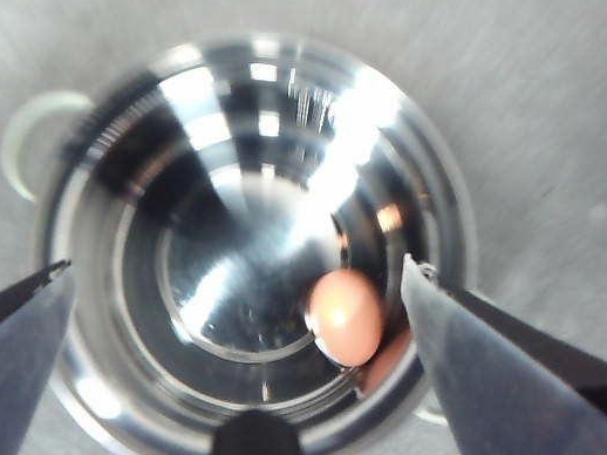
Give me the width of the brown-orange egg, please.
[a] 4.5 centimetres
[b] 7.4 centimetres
[a] 4.5 centimetres
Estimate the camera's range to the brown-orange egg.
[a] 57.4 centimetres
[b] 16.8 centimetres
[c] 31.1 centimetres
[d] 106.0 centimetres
[c] 31.1 centimetres
